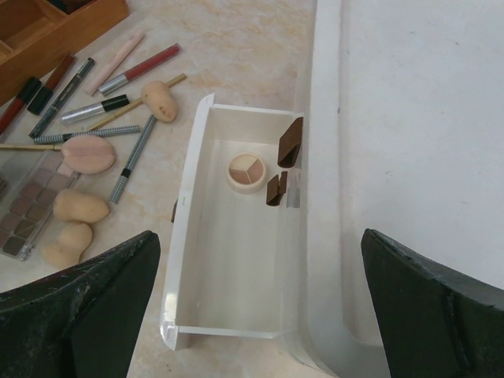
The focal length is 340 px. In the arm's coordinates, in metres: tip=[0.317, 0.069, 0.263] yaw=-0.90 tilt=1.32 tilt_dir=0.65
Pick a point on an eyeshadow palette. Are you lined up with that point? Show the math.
Eyeshadow palette: at (10, 236)
Spot straight below the gripper: (243, 308)
Offset right in the picture ≈ -0.265 m
Offset up in the picture ≈ 0.074 m
Picture right, in the arm's axes = (cos(yaw), sin(yaw)) = (cos(-0.90), sin(-0.90)) = (0.622, -0.783)
Picture up, in the arm's axes = (-sin(yaw), cos(yaw)) = (0.783, 0.622)
Move = offset right * picture right + offset up * picture up = -0.265 * (0.622, -0.783) + 0.074 * (0.783, 0.622) = (-0.107, 0.254) m
Goal = tip + move = (0.317, 0.069) + (-0.107, 0.254) = (0.210, 0.323) m
Distance to move = sqrt((-0.107)^2 + 0.254^2) = 0.276 m
Lined up (within 0.02 m)? 0.276 >= 0.02, so no
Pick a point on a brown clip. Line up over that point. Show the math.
Brown clip: at (290, 138)
Spot straight below the gripper: (243, 308)
Offset right in the picture ≈ 0.022 m
Offset up in the picture ≈ 0.083 m
Picture right, in the arm's axes = (cos(yaw), sin(yaw)) = (cos(-0.90), sin(-0.90)) = (0.622, -0.783)
Picture up, in the arm's axes = (-sin(yaw), cos(yaw)) = (0.783, 0.622)
Move = offset right * picture right + offset up * picture up = 0.022 * (0.622, -0.783) + 0.083 * (0.783, 0.622) = (0.079, 0.034) m
Goal = tip + move = (0.317, 0.069) + (0.079, 0.034) = (0.396, 0.103) m
Distance to move = sqrt(0.079^2 + 0.034^2) = 0.086 m
Lined up to begin with (within 0.02 m)? 0.086 >= 0.02, so no
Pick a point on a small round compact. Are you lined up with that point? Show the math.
Small round compact: at (247, 171)
Spot straight below the gripper: (243, 308)
Offset right in the picture ≈ 0.000 m
Offset up in the picture ≈ 0.157 m
Picture right, in the arm's axes = (cos(yaw), sin(yaw)) = (cos(-0.90), sin(-0.90)) = (0.622, -0.783)
Picture up, in the arm's axes = (-sin(yaw), cos(yaw)) = (0.783, 0.622)
Move = offset right * picture right + offset up * picture up = 0.000 * (0.622, -0.783) + 0.157 * (0.783, 0.622) = (0.123, 0.098) m
Goal = tip + move = (0.317, 0.069) + (0.123, 0.098) = (0.440, 0.167) m
Distance to move = sqrt(0.123^2 + 0.098^2) = 0.157 m
Lined up (within 0.02 m)? 0.157 >= 0.02, so no
